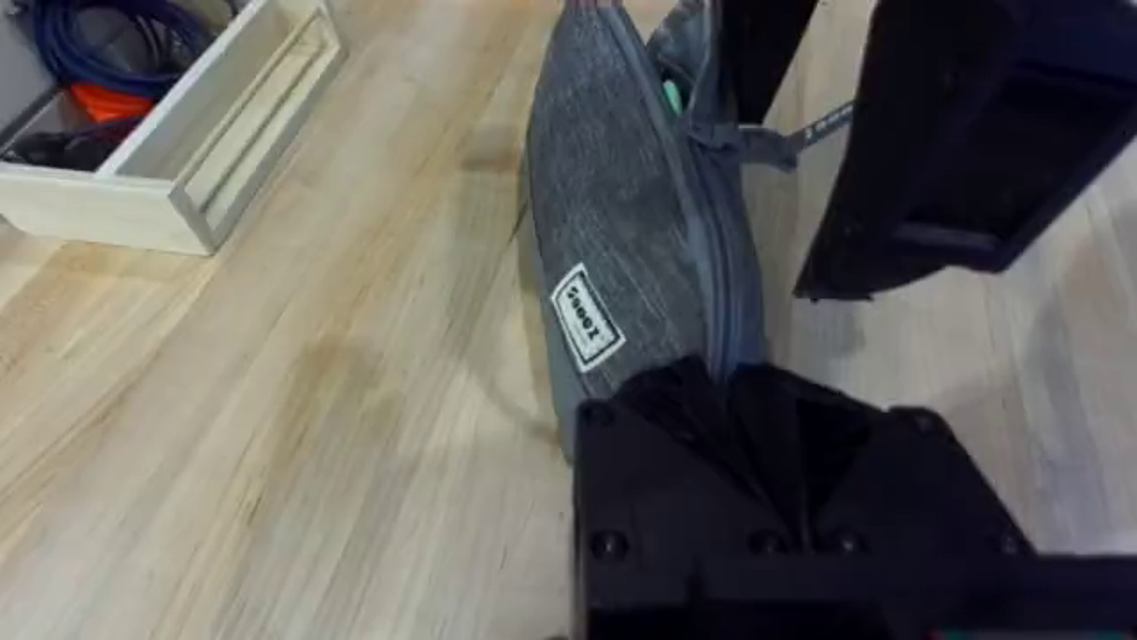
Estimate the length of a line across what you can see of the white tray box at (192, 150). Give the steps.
Physical size ≈ 19.0 cm
Edge pixels: (60, 237), (340, 55)
Size in pixels = √((340 - 60)² + (237 - 55)²) = 334 px
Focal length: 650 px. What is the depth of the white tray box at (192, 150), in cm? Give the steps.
Distance = focal length × physical size / size in pixels = 650 × 19.0 / 334 = 37.0 cm
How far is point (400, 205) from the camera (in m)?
0.340
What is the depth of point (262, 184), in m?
0.354
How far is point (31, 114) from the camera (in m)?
0.327
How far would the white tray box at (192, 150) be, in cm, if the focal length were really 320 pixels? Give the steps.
Distance = focal length × physical size / size in pixels = 320 × 19.0 / 334 = 18.2 cm
